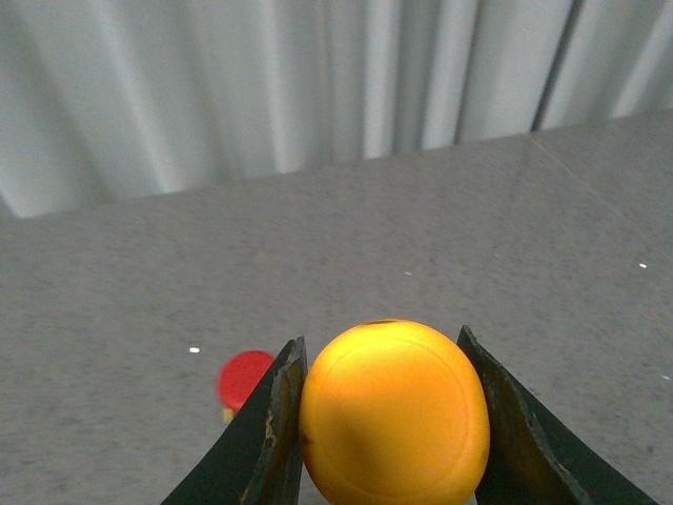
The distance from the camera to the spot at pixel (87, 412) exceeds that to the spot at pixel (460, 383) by twenty-two centimetres.
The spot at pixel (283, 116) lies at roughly forty-eight centimetres from the camera.
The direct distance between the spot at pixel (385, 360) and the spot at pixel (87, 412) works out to thirty centimetres.
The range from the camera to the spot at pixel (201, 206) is forty-eight centimetres.
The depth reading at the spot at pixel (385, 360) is eight centimetres.
